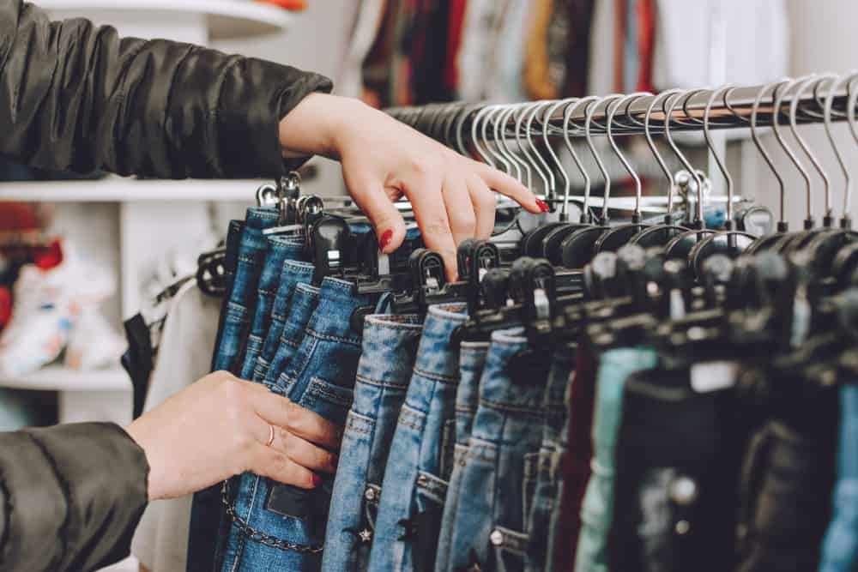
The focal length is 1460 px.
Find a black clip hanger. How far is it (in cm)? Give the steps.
Position in the image: (329, 247)
Edge pixels: (320, 284), (331, 216)
Span in the image = sqrt((331 - 320)^2 + (284 - 216)^2) = 69 px
Actual span: about 5.4 cm
Distance = focal length * actual span / span in the image = 1460 * 5.4 / 69 = 114.3 cm
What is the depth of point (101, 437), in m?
1.014
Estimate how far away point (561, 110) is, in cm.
117.9
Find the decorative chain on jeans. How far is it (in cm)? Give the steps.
Position in the image: (262, 535)
Edge pixels: (220, 499), (320, 553)
Span in the image = sqrt((320 - 220)^2 + (553 - 499)^2) = 114 px
Actual span: about 8.5 cm
Distance = focal length * actual span / span in the image = 1460 * 8.5 / 114 = 108.9 cm
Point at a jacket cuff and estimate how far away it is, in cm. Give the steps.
Position in the image: (260, 116)
Edge pixels: (236, 177), (280, 65)
Span in the image = sqrt((280 - 236)^2 + (177 - 65)^2) = 120 px
Actual span: about 9.9 cm
Distance = focal length * actual span / span in the image = 1460 * 9.9 / 120 = 120.5 cm
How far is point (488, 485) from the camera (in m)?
0.934
